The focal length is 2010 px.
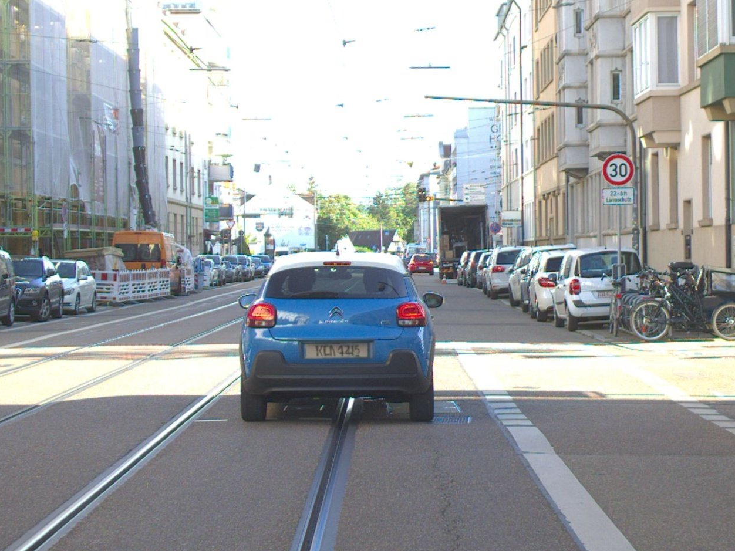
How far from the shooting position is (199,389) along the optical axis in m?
22.0

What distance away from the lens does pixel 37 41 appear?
61.6 m

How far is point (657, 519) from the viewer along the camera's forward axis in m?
11.5

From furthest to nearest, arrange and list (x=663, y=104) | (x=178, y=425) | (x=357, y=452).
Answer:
(x=663, y=104) > (x=178, y=425) > (x=357, y=452)

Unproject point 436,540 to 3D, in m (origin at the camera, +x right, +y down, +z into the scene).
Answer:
(0.36, 1.39, 10.62)

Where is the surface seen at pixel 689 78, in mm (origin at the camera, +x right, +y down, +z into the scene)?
(8013, -4871, 49977)

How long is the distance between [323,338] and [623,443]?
2.63 meters

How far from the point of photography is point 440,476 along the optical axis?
13.6 meters

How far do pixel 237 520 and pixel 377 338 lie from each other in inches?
214

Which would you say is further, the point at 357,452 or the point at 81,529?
the point at 357,452

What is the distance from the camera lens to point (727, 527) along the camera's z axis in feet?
37.1

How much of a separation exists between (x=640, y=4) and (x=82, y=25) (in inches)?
749

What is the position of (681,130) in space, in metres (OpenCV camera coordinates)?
(7.82, -3.58, 50.01)

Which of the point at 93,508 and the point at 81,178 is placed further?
the point at 81,178

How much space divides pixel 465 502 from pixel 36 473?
3.34 meters

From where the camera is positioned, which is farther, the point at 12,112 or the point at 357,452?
the point at 12,112

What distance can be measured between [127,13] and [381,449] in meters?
65.0

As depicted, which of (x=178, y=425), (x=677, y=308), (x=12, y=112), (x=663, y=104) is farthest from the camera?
(x=12, y=112)

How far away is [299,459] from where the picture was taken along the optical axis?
14689 mm

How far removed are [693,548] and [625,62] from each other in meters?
52.0

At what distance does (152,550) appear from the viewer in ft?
33.7

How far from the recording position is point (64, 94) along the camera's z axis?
209 ft

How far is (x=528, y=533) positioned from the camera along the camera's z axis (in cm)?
1085
